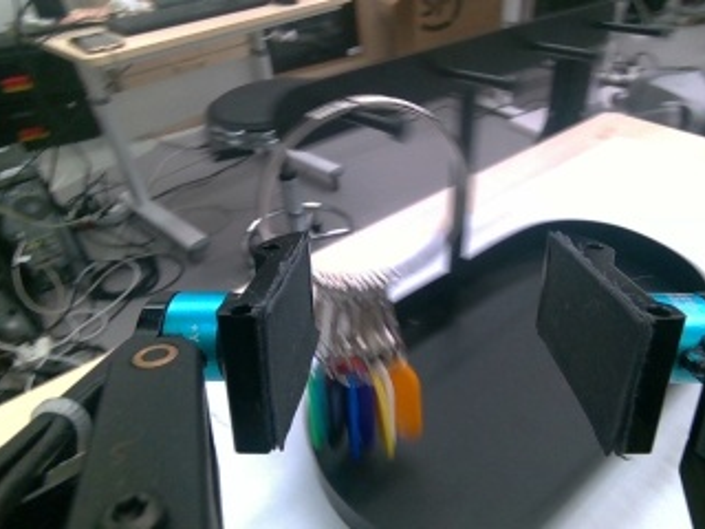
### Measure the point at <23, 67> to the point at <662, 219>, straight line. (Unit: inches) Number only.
97.7

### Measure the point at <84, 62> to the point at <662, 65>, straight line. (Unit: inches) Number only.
106.9

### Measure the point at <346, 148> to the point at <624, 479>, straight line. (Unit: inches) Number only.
74.1

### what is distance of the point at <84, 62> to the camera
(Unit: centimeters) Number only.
106.4

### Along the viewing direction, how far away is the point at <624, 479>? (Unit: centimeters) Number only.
24.3

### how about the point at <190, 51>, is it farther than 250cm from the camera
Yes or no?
no

